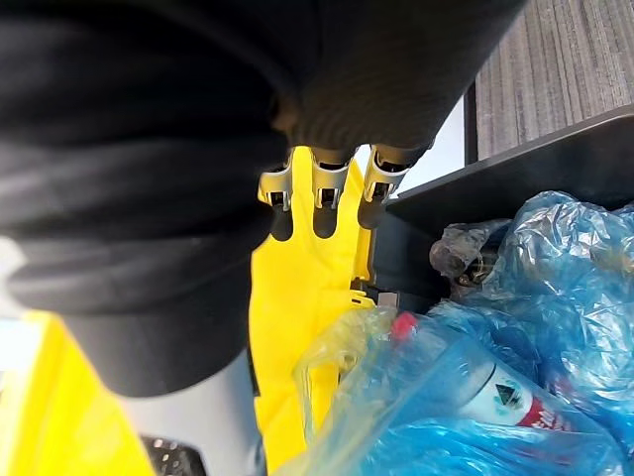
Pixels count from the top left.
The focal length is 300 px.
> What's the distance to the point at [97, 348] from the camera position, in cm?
roughly 5.3 centimeters
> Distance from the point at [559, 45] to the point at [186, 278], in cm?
roughly 95.3 centimeters
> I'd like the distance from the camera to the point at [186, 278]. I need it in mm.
roughly 53 millimeters
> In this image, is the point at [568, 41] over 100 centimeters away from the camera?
no
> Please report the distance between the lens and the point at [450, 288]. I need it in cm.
roughly 42.4 centimeters
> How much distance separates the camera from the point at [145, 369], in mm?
roughly 56 millimeters
